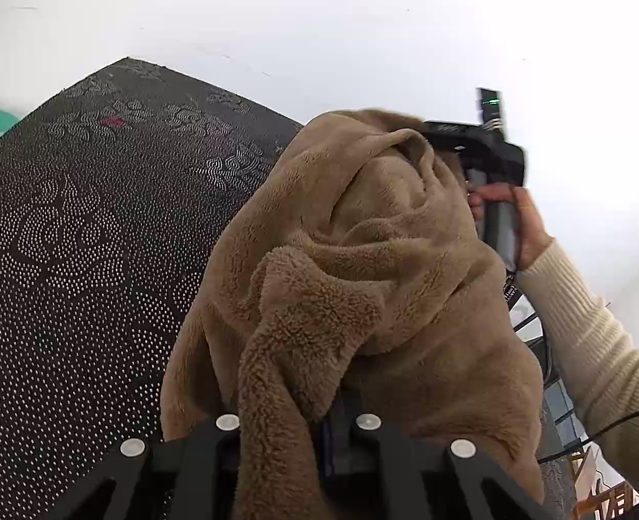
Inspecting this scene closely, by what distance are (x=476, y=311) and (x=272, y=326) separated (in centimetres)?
7.1

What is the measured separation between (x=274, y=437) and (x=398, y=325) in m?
0.048

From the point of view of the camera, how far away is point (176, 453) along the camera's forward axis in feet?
0.198

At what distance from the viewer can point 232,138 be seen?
1.241ft

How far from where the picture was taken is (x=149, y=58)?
0.418 metres

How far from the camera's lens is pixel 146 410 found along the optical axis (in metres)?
0.128

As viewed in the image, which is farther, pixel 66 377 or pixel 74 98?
pixel 74 98

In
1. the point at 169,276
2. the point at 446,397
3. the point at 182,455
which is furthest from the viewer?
the point at 169,276

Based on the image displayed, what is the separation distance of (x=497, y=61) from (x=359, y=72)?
0.320m

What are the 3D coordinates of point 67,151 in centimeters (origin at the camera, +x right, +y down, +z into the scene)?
(-21.9, -10.1, 19.8)

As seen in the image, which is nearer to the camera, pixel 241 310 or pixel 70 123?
pixel 241 310

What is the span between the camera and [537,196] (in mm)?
779

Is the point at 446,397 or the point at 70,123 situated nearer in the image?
the point at 446,397

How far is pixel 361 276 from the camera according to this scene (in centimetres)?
9.4

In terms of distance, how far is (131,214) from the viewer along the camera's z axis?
0.202 meters

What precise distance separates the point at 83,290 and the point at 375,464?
0.177m

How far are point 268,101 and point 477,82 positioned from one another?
1.461ft

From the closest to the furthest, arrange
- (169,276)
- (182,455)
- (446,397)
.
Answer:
(182,455) → (446,397) → (169,276)

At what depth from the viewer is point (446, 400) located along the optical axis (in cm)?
8.7

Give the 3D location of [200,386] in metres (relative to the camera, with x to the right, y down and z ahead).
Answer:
(-0.042, 0.044, 0.098)

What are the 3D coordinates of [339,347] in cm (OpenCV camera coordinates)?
(0.5, 2.2, 7.8)

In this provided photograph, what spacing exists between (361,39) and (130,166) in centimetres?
46.6

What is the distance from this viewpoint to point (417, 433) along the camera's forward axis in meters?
0.086
